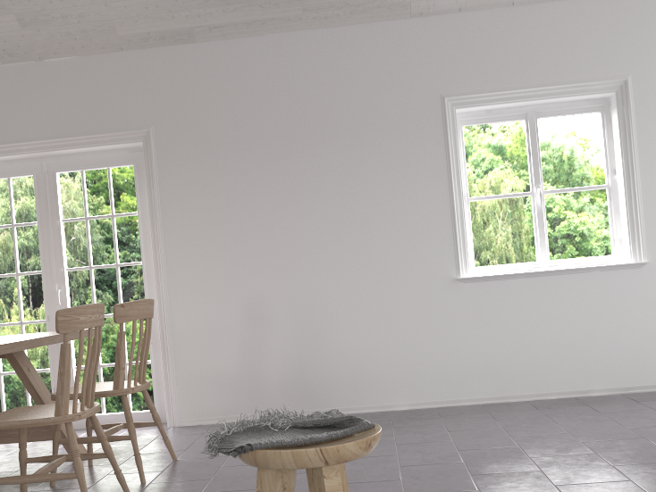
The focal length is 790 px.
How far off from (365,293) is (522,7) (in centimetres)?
218

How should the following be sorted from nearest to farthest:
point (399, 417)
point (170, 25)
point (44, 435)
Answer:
1. point (44, 435)
2. point (399, 417)
3. point (170, 25)

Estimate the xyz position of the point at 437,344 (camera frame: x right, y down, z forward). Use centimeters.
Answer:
(74, 67, 535)

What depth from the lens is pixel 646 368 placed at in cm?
528

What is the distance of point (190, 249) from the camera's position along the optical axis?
215 inches

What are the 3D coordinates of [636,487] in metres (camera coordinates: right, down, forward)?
(1.20, 0.94, 3.08)

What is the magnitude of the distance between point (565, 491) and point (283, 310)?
267 cm

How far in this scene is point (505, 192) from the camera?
558 centimetres

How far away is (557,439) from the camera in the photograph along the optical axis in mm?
4047

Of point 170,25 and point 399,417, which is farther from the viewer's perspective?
point 170,25

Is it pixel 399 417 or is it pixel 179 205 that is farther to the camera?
pixel 179 205

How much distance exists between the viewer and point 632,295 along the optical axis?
531cm

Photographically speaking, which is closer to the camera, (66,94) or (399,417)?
(399,417)

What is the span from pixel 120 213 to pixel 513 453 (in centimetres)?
329

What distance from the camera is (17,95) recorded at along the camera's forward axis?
5.58m

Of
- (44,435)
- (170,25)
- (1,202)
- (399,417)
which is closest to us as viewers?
(44,435)

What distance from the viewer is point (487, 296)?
211 inches

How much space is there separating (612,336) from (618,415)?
2.85ft

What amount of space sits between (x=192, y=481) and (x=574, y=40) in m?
3.76

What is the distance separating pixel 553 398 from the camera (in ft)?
17.4

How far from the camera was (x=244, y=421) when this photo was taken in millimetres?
2281

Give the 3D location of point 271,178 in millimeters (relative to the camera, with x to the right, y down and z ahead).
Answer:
(-391, -465, 5462)

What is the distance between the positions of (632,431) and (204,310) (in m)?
2.82
